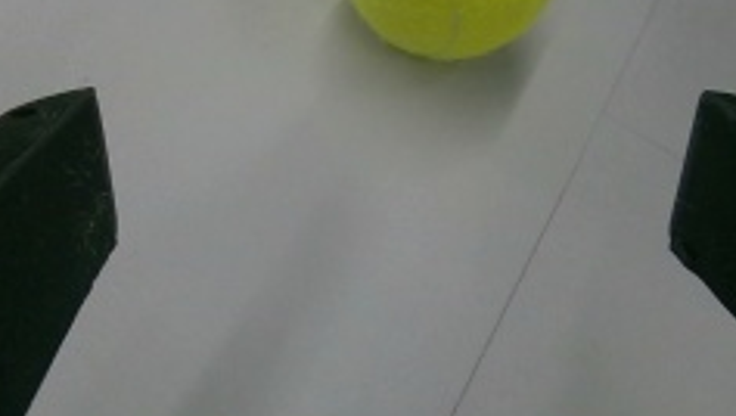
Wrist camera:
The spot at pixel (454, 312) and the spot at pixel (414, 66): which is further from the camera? The spot at pixel (414, 66)
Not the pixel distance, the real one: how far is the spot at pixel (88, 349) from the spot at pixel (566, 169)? ~149 mm
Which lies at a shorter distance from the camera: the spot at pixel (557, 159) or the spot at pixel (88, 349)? The spot at pixel (88, 349)
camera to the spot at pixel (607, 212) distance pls ~211 mm
